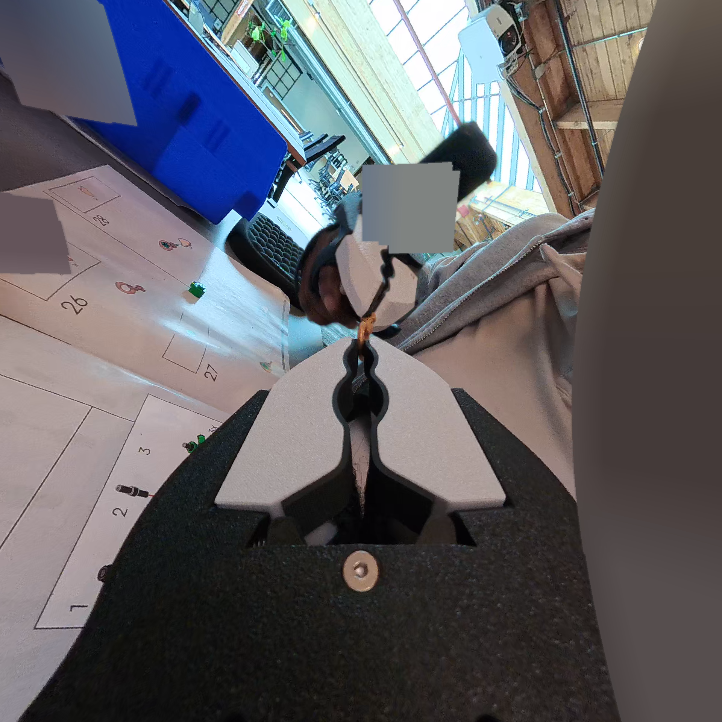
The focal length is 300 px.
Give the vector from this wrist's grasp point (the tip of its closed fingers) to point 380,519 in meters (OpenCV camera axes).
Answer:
(0.012, 0.105, 0.039)

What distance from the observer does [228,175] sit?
0.881ft

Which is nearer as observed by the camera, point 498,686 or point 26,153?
point 498,686

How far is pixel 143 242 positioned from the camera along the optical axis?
206mm

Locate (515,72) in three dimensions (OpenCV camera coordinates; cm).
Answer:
(159.0, -296.9, 311.2)

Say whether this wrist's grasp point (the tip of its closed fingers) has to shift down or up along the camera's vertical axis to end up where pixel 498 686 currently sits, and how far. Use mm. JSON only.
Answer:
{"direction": "down", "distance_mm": 50}

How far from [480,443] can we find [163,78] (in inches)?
12.66

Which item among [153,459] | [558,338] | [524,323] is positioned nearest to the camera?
[153,459]

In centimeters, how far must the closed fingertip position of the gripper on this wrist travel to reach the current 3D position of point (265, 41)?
673.7

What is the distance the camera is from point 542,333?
264 millimetres

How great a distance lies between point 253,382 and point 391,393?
0.430ft

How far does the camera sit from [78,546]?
0.290 feet

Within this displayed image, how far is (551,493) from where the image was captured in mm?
65

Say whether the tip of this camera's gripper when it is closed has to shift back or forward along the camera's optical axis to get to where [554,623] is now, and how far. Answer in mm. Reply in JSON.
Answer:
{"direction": "back", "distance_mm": 100}

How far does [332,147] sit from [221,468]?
1.98 m

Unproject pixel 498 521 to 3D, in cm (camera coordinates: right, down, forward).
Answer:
(2.7, 3.2, 6.0)

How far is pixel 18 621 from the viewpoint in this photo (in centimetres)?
7.3

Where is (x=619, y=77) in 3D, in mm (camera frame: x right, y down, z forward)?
(2419, -2651, 2834)

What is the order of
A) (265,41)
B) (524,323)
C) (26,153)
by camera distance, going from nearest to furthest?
(26,153) < (524,323) < (265,41)

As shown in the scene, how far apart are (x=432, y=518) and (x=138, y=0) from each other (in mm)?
336

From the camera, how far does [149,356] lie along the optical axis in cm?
14.9

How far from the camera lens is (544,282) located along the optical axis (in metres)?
0.28

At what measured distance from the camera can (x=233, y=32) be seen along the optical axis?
430.4 cm

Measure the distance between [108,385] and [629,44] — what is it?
4336 mm

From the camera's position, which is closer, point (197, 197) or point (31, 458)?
point (31, 458)

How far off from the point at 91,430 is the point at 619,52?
4459 millimetres

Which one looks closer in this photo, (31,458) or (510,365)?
(31,458)
